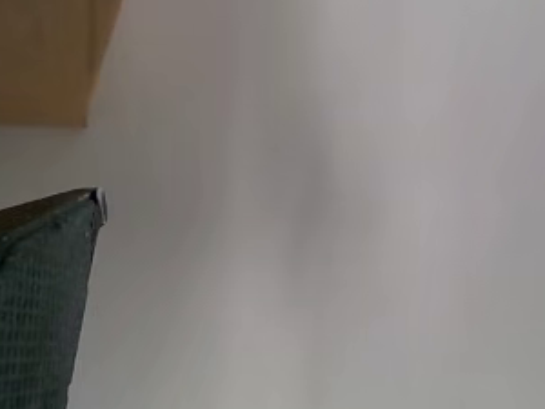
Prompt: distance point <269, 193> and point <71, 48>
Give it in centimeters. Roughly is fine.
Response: 7

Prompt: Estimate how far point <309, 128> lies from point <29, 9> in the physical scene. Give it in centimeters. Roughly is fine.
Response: 9

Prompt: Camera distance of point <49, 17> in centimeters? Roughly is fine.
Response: 15

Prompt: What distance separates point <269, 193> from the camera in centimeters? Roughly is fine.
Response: 21

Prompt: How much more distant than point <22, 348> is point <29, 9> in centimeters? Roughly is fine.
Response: 7

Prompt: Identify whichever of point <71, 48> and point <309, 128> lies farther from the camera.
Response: point <309, 128>

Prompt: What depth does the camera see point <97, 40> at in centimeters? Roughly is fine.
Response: 16

